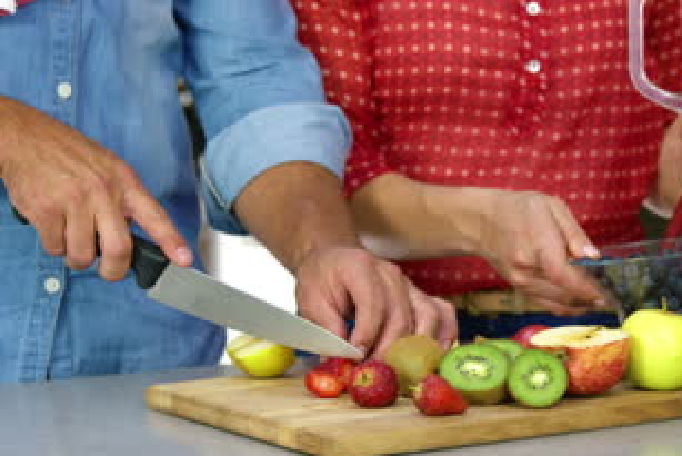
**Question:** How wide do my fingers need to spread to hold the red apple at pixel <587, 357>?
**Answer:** That'd be about 0.08 metres.

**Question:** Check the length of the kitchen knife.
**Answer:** That's around 0.32 metres.

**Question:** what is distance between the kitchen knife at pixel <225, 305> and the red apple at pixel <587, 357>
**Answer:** About 0.31 metres.

